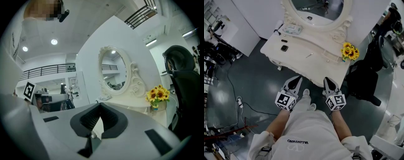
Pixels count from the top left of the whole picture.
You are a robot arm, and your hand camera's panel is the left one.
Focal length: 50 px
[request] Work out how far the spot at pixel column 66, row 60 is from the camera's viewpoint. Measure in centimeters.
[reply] 417.0 centimeters
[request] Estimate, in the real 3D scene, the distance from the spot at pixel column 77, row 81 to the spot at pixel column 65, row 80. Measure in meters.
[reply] 2.129 meters
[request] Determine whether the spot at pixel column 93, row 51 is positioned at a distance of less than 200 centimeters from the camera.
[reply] yep
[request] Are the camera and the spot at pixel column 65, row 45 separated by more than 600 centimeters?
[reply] nope
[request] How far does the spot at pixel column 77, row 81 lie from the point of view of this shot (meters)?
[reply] 1.936 meters
